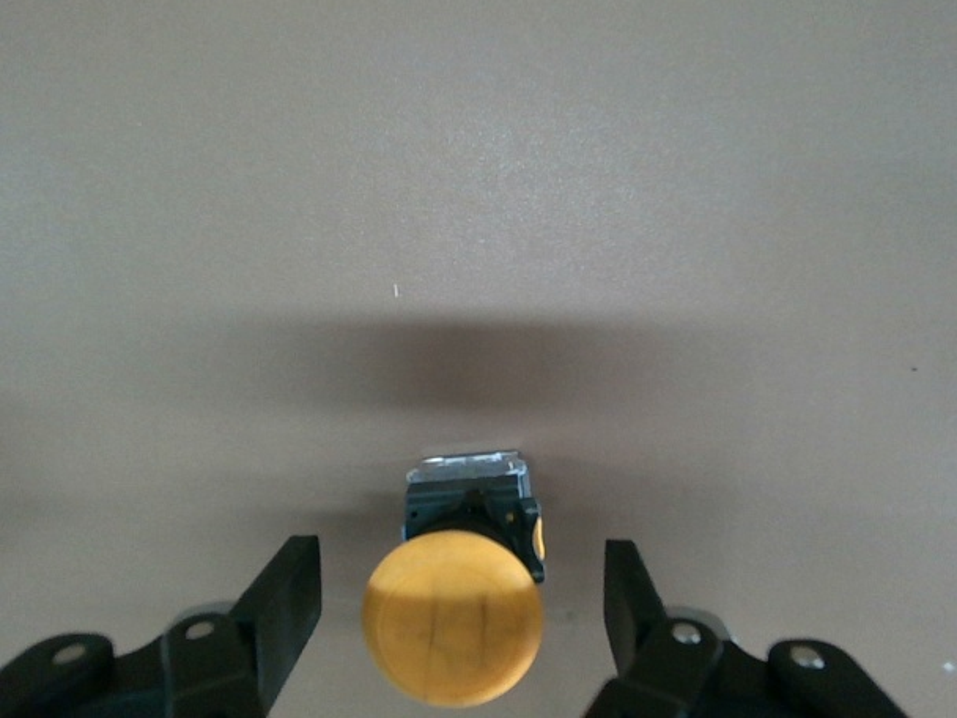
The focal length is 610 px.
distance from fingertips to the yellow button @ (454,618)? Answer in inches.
Close to 1.5 in.
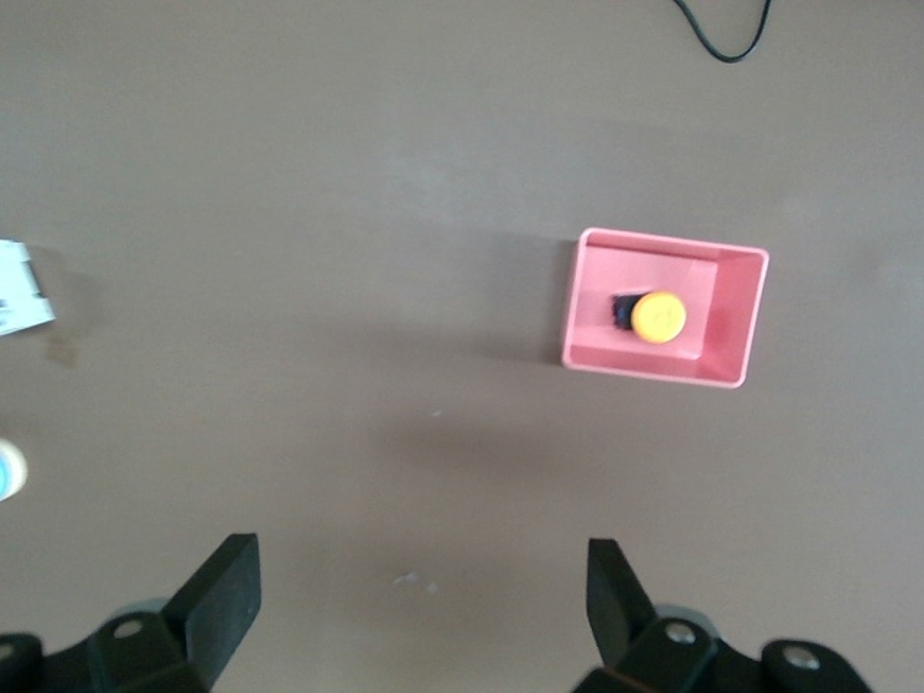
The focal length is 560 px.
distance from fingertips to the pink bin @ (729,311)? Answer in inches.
Close to 15.4 in.
